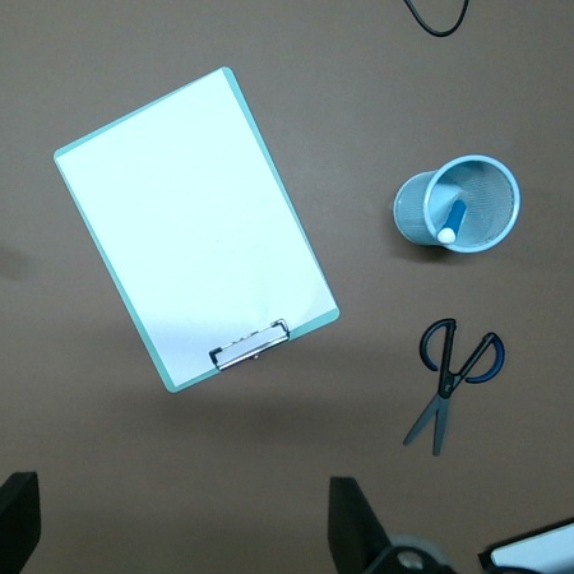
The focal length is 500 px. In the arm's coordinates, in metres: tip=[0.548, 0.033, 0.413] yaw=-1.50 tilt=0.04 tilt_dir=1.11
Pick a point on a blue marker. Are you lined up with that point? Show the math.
Blue marker: pixel (445, 236)
Spot straight below the gripper: (222, 326)
Gap right in the image ≈ 0.206 m
Gap up in the image ≈ 0.095 m
Image right, in the arm's axes = (cos(yaw), sin(yaw)) = (cos(-1.50), sin(-1.50)) = (0.071, -0.997)
Image up, in the arm's axes = (-sin(yaw), cos(yaw)) = (0.997, 0.071)
Move = gap right × image right + gap up × image up = 0.206 × (0.071, -0.997) + 0.095 × (0.997, 0.071) = (0.109, -0.199) m
Goal = tip + move = (0.548, 0.033) + (0.109, -0.199) = (0.657, -0.166) m
Distance to move = √(0.109² + (-0.199)²) = 0.227 m
Lined up (within 0.02 m)? 0.227 ≥ 0.02, so no
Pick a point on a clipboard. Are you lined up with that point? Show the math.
Clipboard: pixel (176, 188)
Spot straight below the gripper: (222, 326)
Gap right in the image ≈ -0.049 m
Gap up in the image ≈ 0.158 m
Image right, in the arm's axes = (cos(yaw), sin(yaw)) = (cos(-1.50), sin(-1.50)) = (0.071, -0.997)
Image up, in the arm's axes = (-sin(yaw), cos(yaw)) = (0.997, 0.071)
Move = gap right × image right + gap up × image up = -0.049 × (0.071, -0.997) + 0.158 × (0.997, 0.071) = (0.154, 0.060) m
Goal = tip + move = (0.548, 0.033) + (0.154, 0.060) = (0.702, 0.093) m
Distance to move = √(0.154² + 0.060²) = 0.165 m
Lined up (within 0.02 m)? 0.165 ≥ 0.02, so no
